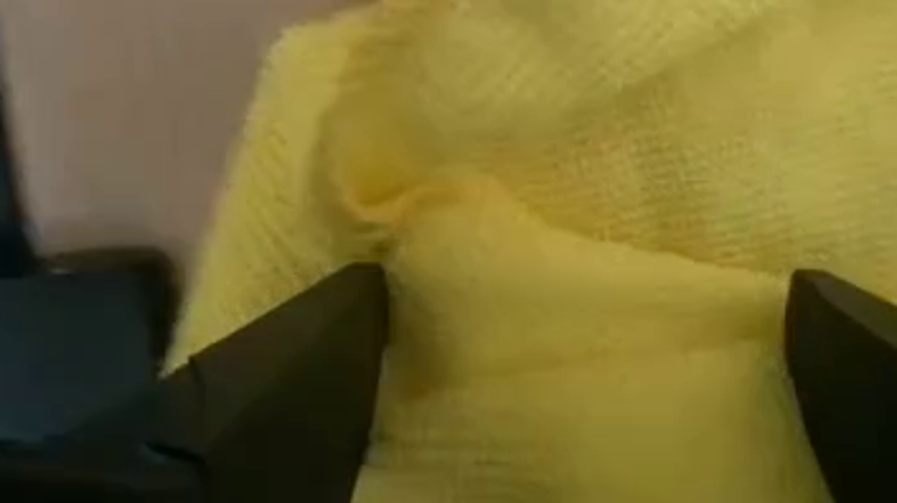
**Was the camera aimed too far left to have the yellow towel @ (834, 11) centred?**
yes

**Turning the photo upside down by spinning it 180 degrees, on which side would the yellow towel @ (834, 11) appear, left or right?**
left

